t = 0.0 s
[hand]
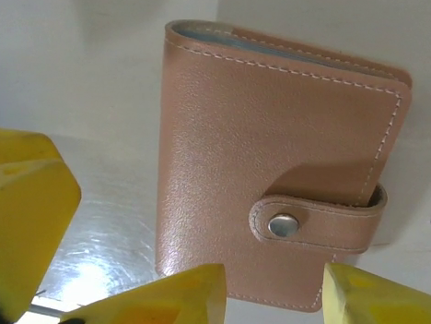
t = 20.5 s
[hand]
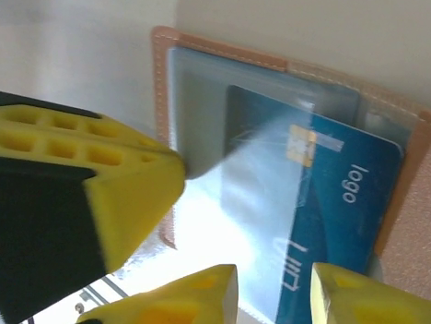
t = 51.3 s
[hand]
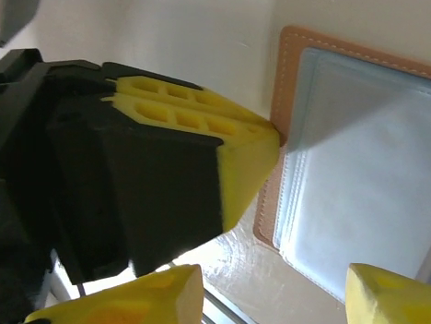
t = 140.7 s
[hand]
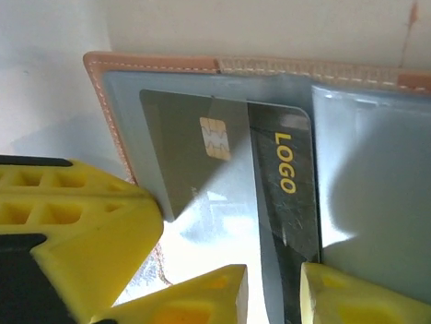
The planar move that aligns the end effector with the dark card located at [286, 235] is 3 millimeters right and 13 millimeters up.
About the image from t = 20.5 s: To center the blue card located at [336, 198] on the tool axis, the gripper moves 18 millimeters right and 14 millimeters up.
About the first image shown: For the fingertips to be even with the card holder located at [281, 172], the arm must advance 31 millimeters.
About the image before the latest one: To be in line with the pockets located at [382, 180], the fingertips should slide 34 millimeters right.
